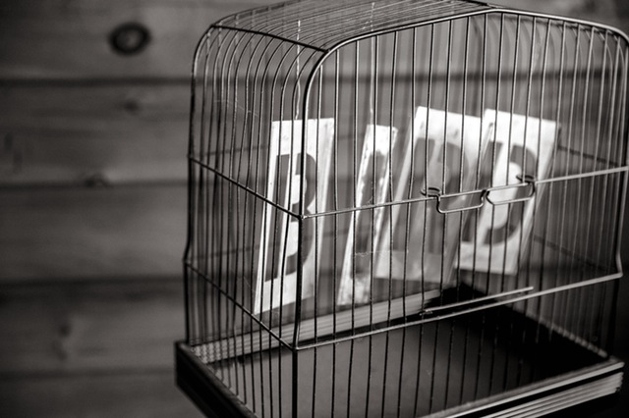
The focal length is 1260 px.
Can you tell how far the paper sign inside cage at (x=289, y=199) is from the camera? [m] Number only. 0.819
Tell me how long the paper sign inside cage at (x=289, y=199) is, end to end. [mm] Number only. 132
